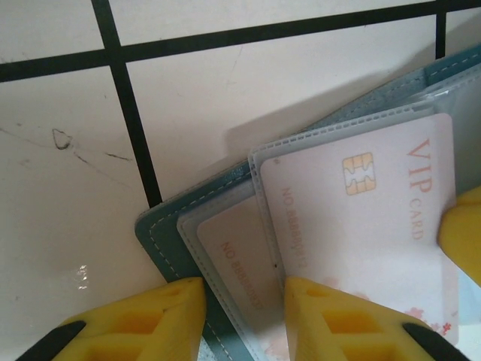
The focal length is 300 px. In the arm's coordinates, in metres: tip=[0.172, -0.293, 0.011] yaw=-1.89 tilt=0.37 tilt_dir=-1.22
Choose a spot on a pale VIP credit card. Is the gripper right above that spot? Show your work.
Pale VIP credit card: at (376, 218)
Going straight down, the gripper lands at: (243, 290)
Gap right in the image ≈ 0.038 m
Gap up in the image ≈ 0.023 m
Image right, in the arm's axes = (cos(yaw), sin(yaw)) = (cos(-1.89), sin(-1.89)) = (-0.314, -0.949)
Image up, in the arm's axes = (-sin(yaw), cos(yaw)) = (0.949, -0.314)
Move = gap right × image right + gap up × image up = 0.038 × (-0.314, -0.949) + 0.023 × (0.949, -0.314) = (0.010, -0.043) m
Target = tip + move = (0.172, -0.293) + (0.010, -0.043) = (0.182, -0.336) m
Distance to move = √(0.010² + (-0.043)²) = 0.044 m
Lined up (within 0.02 m)? 0.044 ≥ 0.02, so no
